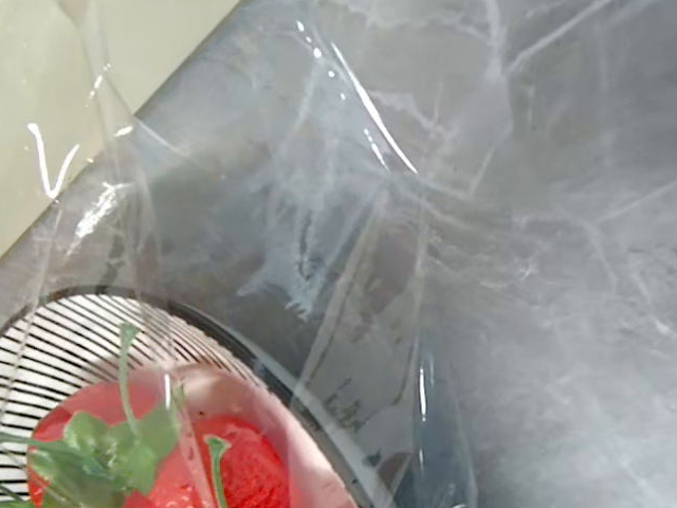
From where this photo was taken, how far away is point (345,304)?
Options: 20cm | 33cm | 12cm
20cm

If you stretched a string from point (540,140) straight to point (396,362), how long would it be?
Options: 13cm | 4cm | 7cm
7cm

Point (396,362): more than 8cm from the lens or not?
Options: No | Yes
Yes

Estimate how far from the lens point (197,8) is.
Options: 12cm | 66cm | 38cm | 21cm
21cm

